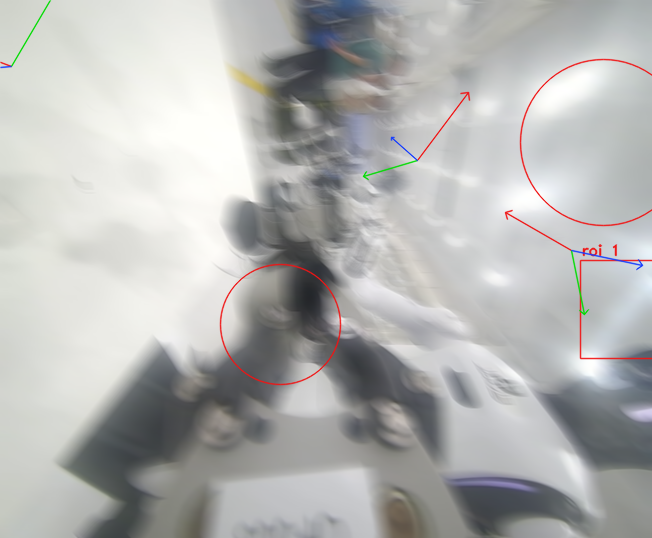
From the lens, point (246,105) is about 86.0 inches away.
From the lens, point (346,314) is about 3.9 inches away.
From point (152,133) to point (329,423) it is 17.0 inches.
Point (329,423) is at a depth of 2.4 inches.
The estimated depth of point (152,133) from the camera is 13.0 inches.
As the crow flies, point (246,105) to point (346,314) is 106.1 inches.
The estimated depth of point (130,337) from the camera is 11.2 inches.
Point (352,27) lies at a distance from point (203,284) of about 246.4 inches.
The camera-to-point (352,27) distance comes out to 174.6 inches.
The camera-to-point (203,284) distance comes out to 17.0 inches.
